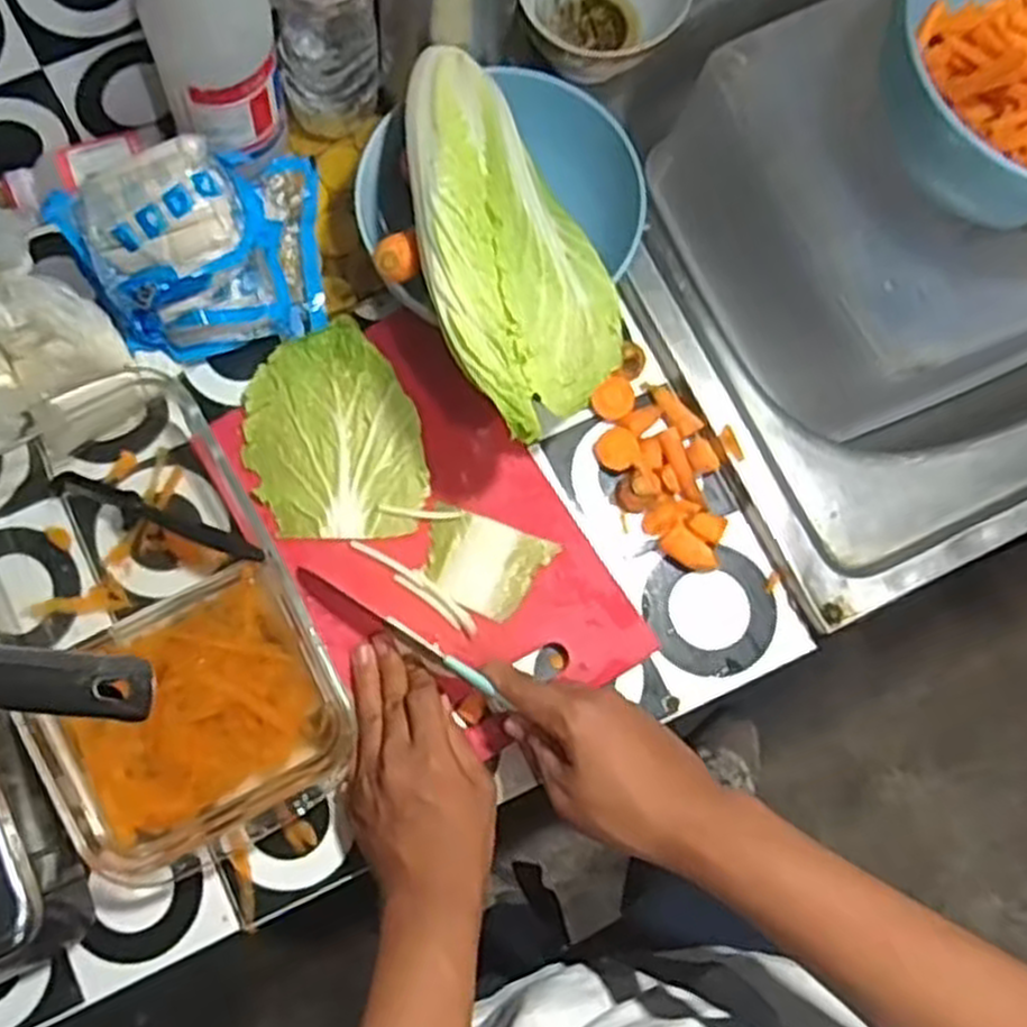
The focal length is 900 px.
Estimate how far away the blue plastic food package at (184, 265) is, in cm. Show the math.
Opposite edges: (41, 213), (318, 213)
Real size: about 17.5 cm
Apparent size = 318 - 41 = 277 px
Distance from the camera = focal length * real size / apparent size = 900 * 17.5 / 277 = 56.9 cm
